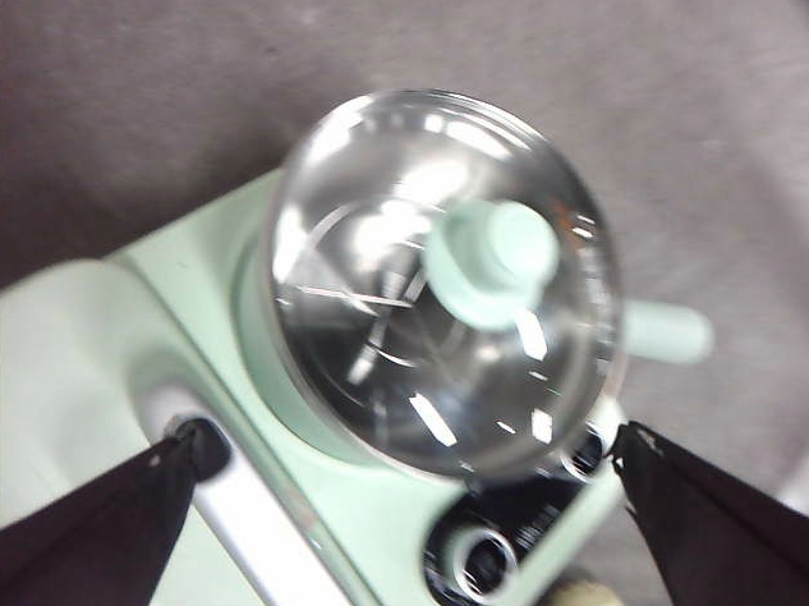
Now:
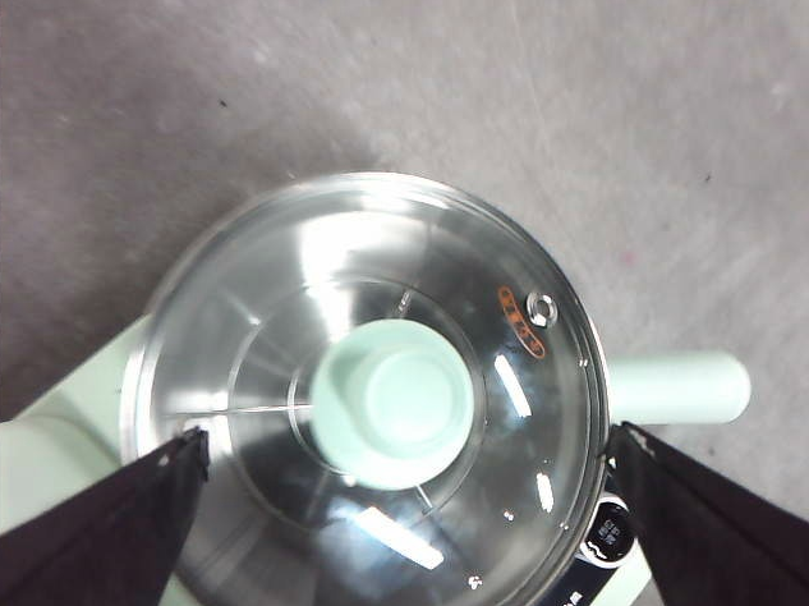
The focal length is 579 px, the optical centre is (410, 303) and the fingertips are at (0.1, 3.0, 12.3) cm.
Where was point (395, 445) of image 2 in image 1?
[516, 272]
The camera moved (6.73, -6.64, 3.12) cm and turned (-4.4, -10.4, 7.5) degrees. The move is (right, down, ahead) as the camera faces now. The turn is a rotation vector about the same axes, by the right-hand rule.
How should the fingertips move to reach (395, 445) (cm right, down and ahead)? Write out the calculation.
Same point in image 1: (516, 272)
Lens distortion: small
Without the rotation = (516, 272) rotated by (4.4, 10.4, -7.5) degrees = (622, 203)
Disparity in y = 203 - 445 = -242 px
Pixels from centre = 203 - 303 = -100 px
Depth = (focal length * move down - pixels from centre * move ahead) / disparity = (579 * (-6.64) - (-100) * 3.12) / (-242) = (-3844.56 - (-312)) / (-242) = -3532.56 / (-242) = 14.6 cm
Right of the camera = (x - centre x) * depth / focal length = (395 - 410) * 14.6 / 579 = -0.4 cm
Down from the camera = (y - centre y) * depth / focal length = (445 - 303) * 14.6 / 579 = 3.6 cm
Offset = (right, down, depth) - fingertips = (-0.4, 3.6, 14.6) - (0.1, 3.0, 12.3) = (-0.5, 0.6, 2.3) cm
Is that point where the fingertips would close? no
